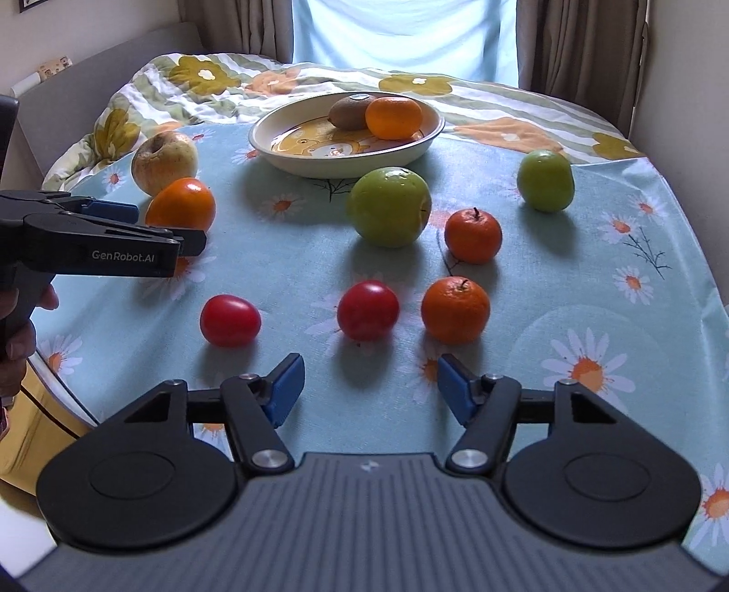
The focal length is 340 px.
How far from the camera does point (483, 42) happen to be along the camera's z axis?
120.8cm

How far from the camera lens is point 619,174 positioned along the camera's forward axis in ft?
1.041

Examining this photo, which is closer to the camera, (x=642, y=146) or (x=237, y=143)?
(x=237, y=143)

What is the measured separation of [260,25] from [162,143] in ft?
5.091

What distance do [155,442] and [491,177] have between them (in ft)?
1.037

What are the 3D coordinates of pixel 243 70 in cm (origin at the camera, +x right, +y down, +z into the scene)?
(-56.5, -95.5, 125.2)

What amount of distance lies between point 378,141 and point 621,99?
1.372 m

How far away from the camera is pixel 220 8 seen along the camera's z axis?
1.168 meters

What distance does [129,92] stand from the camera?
0.890 m

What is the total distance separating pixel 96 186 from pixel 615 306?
541 mm

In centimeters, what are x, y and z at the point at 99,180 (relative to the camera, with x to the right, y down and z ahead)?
(-33.9, -12.7, 31.4)

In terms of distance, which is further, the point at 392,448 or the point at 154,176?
the point at 154,176

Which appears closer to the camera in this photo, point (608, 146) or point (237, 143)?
point (237, 143)

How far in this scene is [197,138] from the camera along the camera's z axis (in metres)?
0.411

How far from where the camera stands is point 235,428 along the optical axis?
0.068 metres

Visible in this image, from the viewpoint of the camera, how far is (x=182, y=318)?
0.648 feet

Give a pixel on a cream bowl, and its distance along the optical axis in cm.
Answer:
(428, 137), 27.5 cm

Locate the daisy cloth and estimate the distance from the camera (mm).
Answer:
[592, 283], 202 mm

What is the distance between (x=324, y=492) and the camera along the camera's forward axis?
0.159 ft
